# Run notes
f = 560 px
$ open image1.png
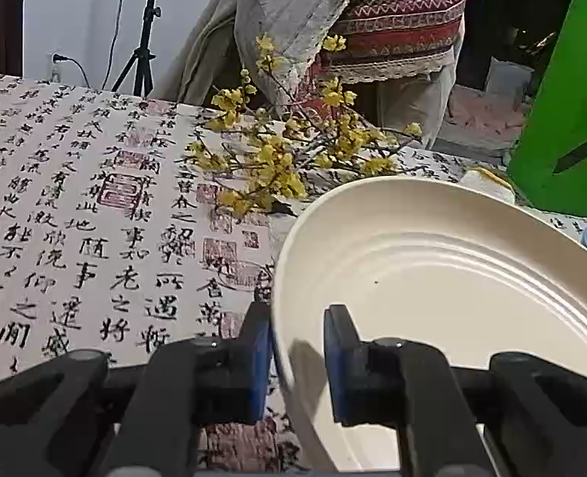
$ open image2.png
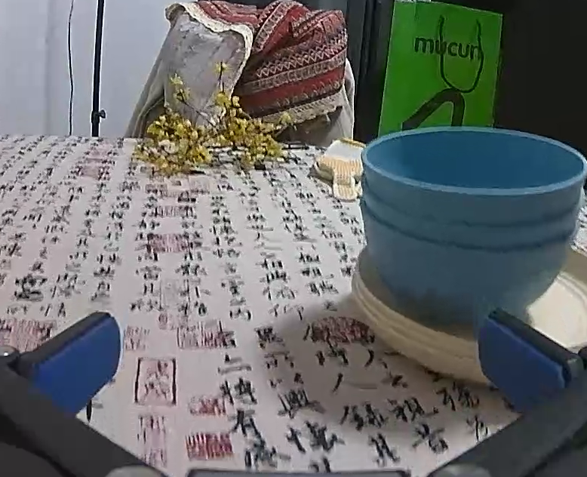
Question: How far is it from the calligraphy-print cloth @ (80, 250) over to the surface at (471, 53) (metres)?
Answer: About 0.719 m.

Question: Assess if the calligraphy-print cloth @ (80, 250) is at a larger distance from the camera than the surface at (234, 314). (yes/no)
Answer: Yes.

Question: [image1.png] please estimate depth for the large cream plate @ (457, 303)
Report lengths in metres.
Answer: About 0.220 m.

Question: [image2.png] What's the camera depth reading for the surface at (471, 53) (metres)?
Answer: About 0.891 m.

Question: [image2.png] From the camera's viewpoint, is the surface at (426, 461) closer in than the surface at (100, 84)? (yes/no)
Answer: Yes.

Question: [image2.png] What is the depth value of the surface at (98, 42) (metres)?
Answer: About 1.886 m.

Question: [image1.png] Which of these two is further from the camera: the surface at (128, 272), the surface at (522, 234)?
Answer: The surface at (128, 272).

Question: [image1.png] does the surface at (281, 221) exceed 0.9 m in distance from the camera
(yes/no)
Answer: No.

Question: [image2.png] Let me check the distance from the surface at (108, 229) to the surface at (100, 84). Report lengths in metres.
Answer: About 1.625 m.

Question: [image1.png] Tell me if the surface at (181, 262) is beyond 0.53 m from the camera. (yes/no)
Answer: No.

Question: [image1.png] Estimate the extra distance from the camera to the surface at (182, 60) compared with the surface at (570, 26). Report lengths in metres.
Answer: About 0.662 m.

